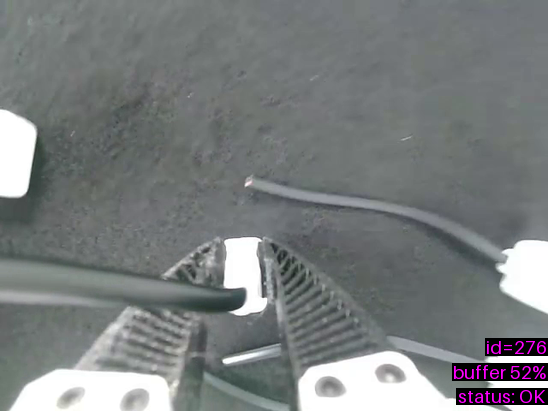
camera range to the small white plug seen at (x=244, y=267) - 4.7 in
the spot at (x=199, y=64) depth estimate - 6.6 in
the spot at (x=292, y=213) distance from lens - 6.7 in
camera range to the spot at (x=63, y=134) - 6.3 in
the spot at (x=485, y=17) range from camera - 7.3 in
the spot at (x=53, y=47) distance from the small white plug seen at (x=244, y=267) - 4.8 in
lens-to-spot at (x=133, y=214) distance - 6.4 in
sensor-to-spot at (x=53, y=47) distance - 6.2 in
